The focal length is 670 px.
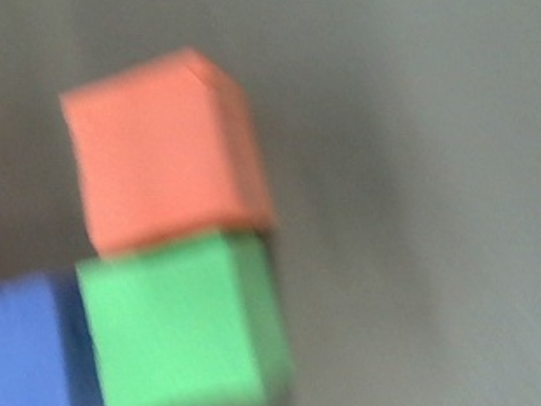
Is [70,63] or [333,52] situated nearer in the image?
[333,52]

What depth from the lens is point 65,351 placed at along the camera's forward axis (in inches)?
9.88

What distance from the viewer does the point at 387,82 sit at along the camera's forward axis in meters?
0.294

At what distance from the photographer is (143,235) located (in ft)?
0.802

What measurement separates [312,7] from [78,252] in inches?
6.23

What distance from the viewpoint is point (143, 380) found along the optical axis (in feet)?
0.791

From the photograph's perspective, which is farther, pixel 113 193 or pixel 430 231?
pixel 430 231

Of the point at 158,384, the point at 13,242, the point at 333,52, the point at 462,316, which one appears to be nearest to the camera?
the point at 158,384

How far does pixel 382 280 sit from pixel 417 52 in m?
0.099

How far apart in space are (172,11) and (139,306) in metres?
0.149

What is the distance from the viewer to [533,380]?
0.273 metres

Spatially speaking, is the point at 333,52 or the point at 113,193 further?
the point at 333,52

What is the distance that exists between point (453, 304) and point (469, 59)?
10.4 cm

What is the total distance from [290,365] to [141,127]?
4.84 inches

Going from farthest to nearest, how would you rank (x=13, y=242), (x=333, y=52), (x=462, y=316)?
(x=13, y=242) → (x=333, y=52) → (x=462, y=316)

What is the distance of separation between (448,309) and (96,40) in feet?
0.678

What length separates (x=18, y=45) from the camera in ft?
1.103

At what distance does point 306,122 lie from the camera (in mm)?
301

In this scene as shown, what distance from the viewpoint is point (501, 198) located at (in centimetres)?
28.0

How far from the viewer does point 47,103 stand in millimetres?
330

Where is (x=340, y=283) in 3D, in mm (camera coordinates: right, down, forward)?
(30, 35, 292)

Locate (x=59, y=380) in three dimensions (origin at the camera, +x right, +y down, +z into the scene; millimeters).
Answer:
(-79, 66, 248)

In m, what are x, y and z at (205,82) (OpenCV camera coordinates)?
(-0.024, -0.044, 0.246)
